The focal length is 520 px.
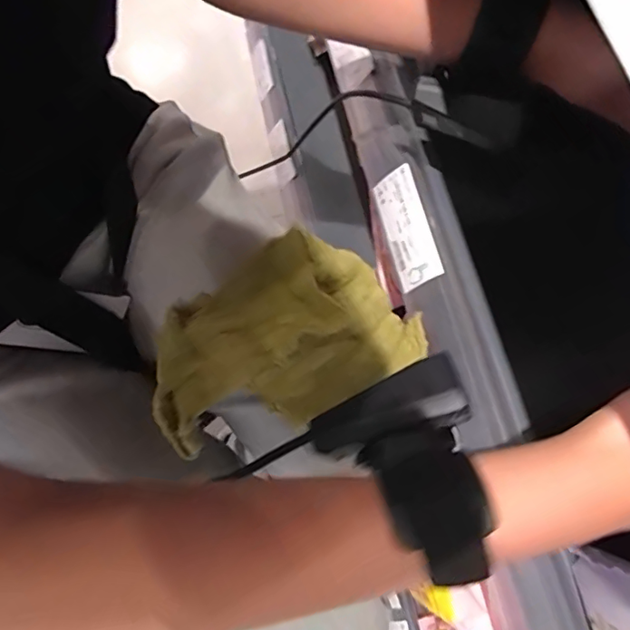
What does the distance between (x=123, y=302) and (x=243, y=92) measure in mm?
707

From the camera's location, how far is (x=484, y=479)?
18.8 cm

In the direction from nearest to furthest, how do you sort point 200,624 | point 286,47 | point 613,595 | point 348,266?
point 200,624, point 613,595, point 348,266, point 286,47

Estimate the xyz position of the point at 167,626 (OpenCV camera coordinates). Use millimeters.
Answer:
(-49, 104, 175)

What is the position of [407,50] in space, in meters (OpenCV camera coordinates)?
(0.058, -0.167, 0.329)

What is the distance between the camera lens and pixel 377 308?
378mm

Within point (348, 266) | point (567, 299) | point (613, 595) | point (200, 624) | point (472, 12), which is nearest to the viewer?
point (200, 624)

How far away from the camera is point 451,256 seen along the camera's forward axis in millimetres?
380

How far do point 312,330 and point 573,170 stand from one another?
8.57 inches

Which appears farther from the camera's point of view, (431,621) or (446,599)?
(431,621)

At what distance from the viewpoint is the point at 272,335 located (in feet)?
1.05

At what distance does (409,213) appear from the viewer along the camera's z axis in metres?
0.40

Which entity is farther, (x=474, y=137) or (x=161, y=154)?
(x=161, y=154)

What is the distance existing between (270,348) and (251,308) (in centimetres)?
2.8

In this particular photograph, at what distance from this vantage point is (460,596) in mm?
421

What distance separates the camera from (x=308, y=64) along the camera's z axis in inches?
29.60

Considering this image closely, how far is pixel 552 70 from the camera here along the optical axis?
0.32m

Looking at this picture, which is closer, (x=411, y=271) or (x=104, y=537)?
(x=104, y=537)

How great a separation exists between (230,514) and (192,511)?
0.01 meters

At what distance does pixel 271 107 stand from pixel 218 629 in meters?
0.72

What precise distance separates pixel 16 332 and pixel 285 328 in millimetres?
190

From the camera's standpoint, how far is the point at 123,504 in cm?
18.8

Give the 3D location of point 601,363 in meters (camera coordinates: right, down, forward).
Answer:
(0.224, 0.038, 0.412)
